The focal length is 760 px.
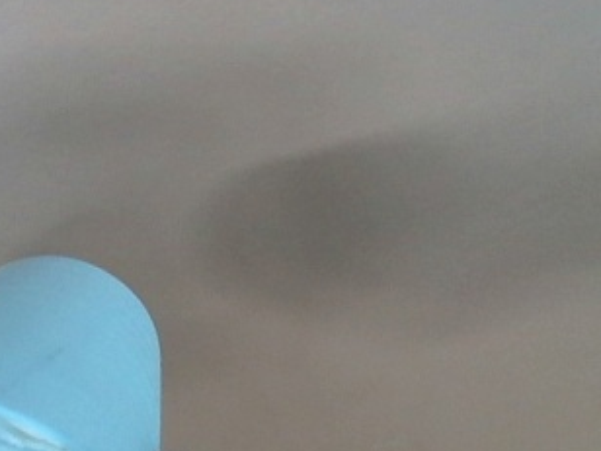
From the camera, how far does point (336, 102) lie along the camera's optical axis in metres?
0.268

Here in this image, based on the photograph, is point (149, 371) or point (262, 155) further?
point (262, 155)

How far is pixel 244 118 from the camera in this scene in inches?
10.64

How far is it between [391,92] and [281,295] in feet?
0.288

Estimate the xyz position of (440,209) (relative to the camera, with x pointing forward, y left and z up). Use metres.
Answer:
(0.282, -0.049, 0.006)

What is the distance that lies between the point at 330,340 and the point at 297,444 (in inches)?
2.02

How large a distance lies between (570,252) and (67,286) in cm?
19.2

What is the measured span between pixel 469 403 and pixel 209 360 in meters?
0.105

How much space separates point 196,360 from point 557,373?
0.141 meters

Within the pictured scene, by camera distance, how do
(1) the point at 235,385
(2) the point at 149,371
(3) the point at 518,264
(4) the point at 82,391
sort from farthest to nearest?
(1) the point at 235,385 > (3) the point at 518,264 > (2) the point at 149,371 > (4) the point at 82,391

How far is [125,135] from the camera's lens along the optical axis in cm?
27.3

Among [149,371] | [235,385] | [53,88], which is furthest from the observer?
[235,385]

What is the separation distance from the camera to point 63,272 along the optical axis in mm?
175

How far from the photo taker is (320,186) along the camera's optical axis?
11.01 inches

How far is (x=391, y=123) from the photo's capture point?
271 mm

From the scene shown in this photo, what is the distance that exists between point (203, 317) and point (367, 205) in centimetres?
7.8

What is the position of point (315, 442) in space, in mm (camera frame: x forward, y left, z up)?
(320, -5, -91)

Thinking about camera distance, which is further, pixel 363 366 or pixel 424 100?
pixel 363 366

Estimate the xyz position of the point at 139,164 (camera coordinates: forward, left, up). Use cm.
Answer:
(27.7, 6.0, 2.3)

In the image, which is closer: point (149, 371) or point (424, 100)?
point (149, 371)

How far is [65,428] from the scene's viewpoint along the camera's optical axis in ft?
0.397

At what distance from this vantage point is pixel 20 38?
0.853 feet

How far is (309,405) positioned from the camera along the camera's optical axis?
1.029 ft
